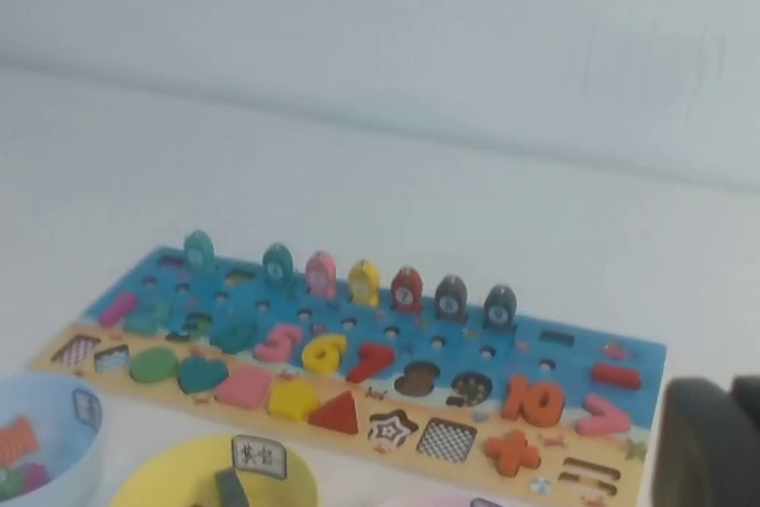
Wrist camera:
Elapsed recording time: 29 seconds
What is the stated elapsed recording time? The stated elapsed recording time is 29 seconds.
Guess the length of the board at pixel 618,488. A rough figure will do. 44 cm
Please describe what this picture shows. The picture shows a colorful educational puzzle board with numerals, shapes and upright fish-like pieces on a white surface, with labeled bowls in front of it and part of a dark gripper at the right edge.
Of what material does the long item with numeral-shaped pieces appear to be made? It appears to be made of painted wood.
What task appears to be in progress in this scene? It appears that loose pieces are being sorted between a puzzle and some bowls.
